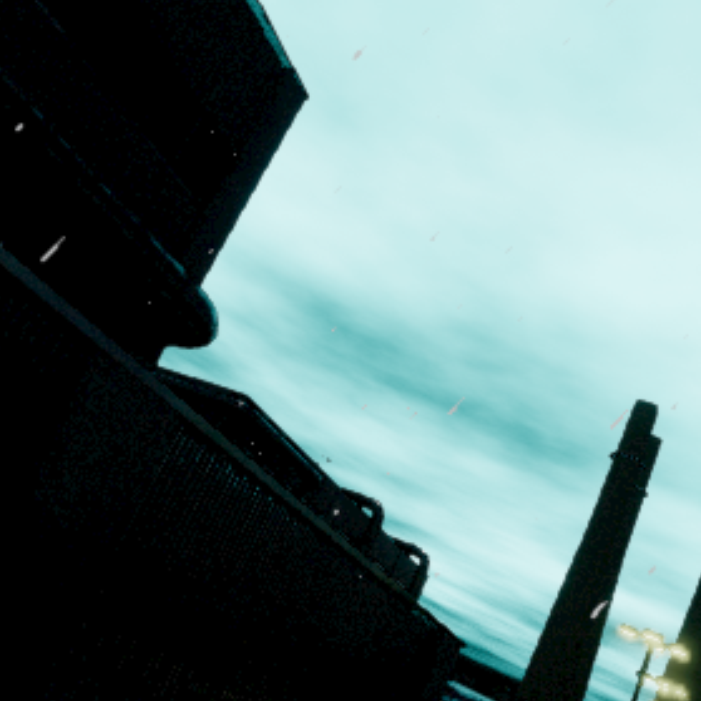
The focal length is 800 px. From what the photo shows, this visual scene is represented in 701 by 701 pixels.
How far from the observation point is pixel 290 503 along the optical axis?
664 cm

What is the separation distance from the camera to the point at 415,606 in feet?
31.7

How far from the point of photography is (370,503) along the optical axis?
6414cm

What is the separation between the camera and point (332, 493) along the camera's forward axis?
5948 centimetres
